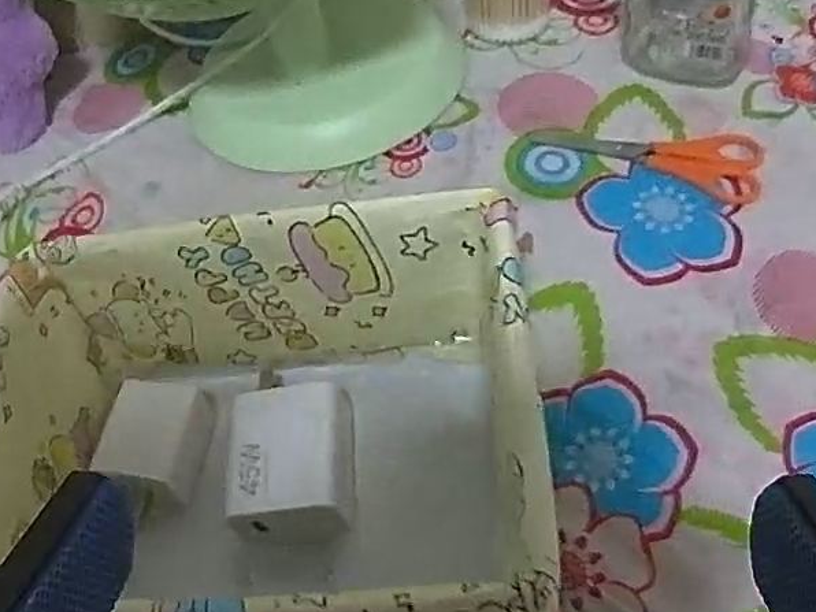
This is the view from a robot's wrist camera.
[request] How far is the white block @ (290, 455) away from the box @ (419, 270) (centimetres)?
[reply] About 8.6 cm.
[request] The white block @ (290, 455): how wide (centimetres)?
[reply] About 4.9 cm.
